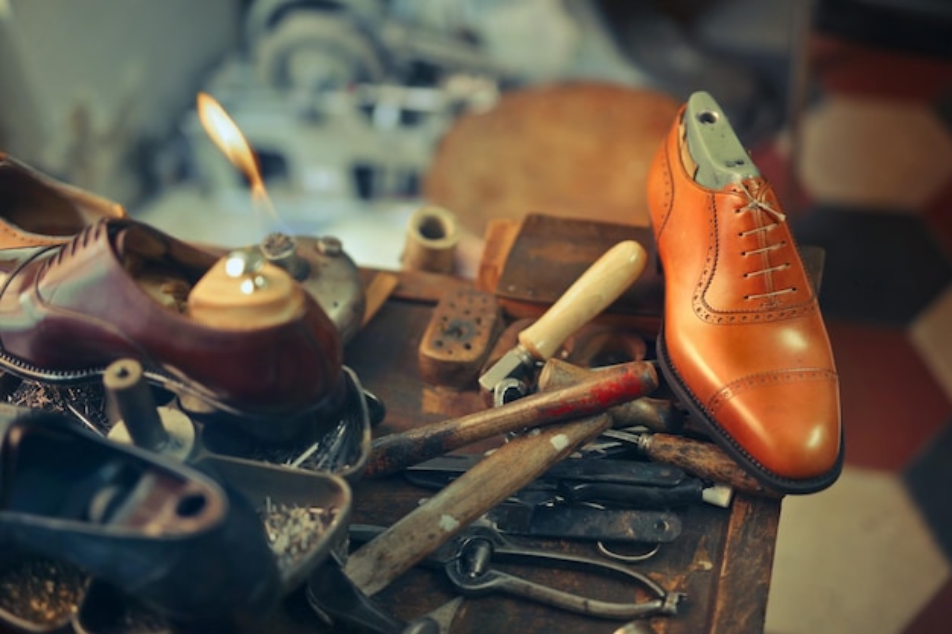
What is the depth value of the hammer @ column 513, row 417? 873mm
